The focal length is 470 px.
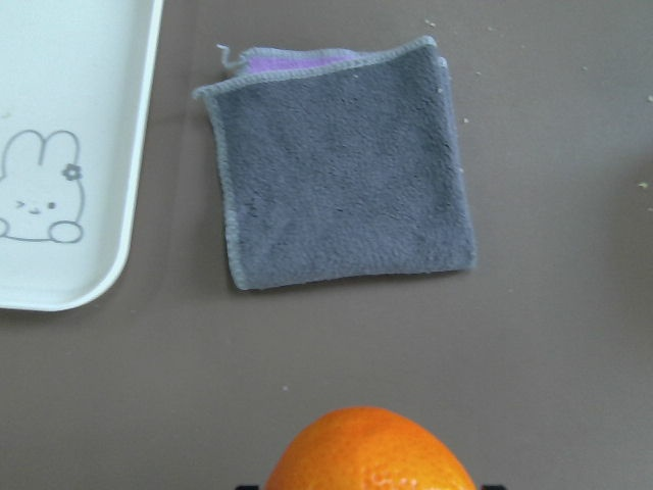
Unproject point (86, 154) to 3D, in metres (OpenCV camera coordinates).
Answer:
(-0.133, -0.049, 0.260)

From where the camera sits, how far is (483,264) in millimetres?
246

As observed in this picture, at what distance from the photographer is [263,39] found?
275 millimetres

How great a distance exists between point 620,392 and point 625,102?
0.514ft

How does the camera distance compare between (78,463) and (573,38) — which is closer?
(78,463)

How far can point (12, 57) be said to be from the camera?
0.27 m

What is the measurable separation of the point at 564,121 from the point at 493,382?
14.7 centimetres

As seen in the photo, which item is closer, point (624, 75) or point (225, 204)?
point (225, 204)

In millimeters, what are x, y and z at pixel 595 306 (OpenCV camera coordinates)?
(136, 32, 240)

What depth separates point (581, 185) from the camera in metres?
0.25

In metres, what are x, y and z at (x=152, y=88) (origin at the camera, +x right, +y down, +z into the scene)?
(-0.100, -0.089, 0.270)

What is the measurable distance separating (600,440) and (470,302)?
0.290 ft

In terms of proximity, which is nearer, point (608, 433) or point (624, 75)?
point (608, 433)

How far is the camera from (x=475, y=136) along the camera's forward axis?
10.24 inches

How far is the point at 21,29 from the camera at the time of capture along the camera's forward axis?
0.28 meters

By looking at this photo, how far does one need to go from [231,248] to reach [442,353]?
118mm

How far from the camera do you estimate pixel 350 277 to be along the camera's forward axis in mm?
246

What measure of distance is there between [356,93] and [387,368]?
14.6cm

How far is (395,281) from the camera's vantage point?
0.24 m

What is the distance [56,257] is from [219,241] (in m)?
0.09

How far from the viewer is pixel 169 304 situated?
0.802 feet
